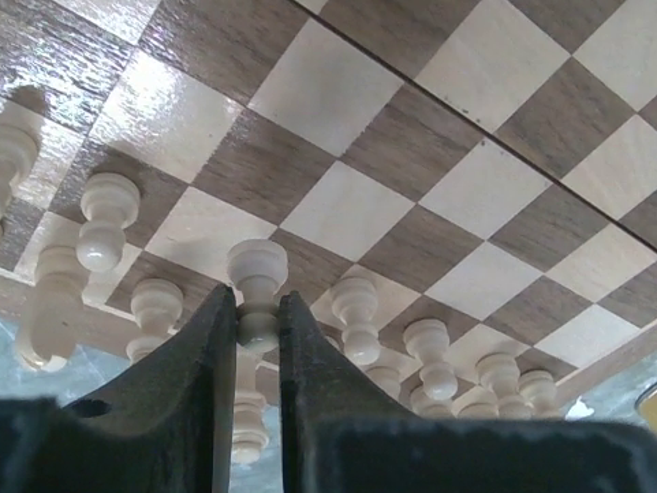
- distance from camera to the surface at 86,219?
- 15.6 centimeters
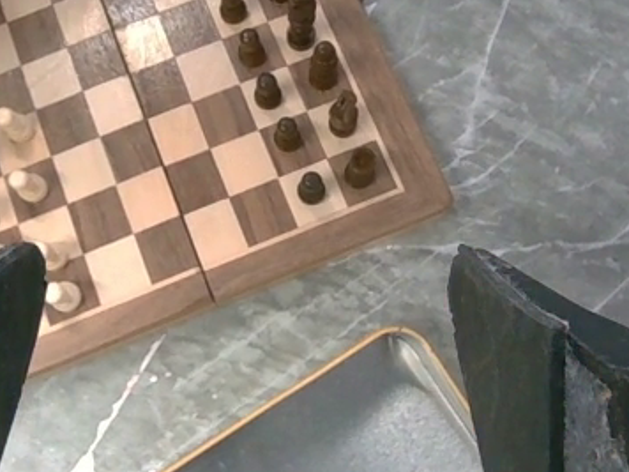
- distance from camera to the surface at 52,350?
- 41.4 centimeters
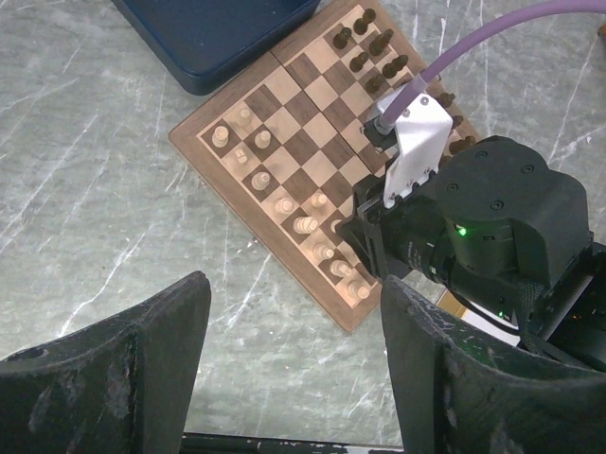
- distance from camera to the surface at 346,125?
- 46.0 centimeters
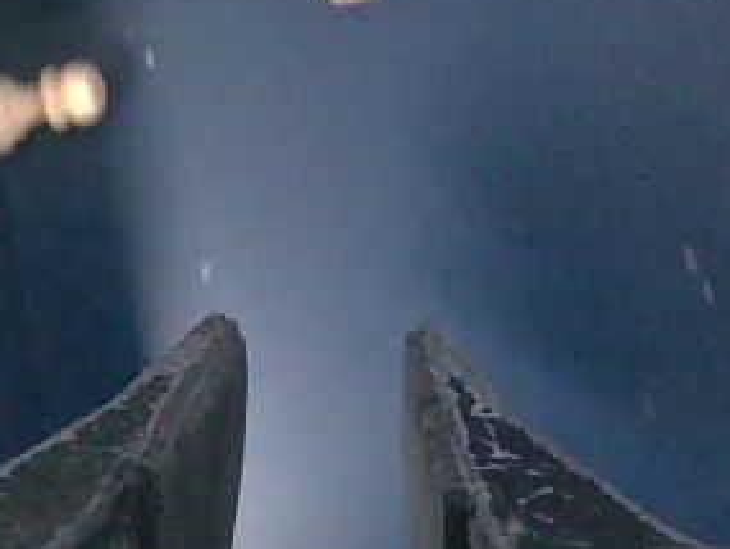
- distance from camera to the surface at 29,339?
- 22.6 centimeters
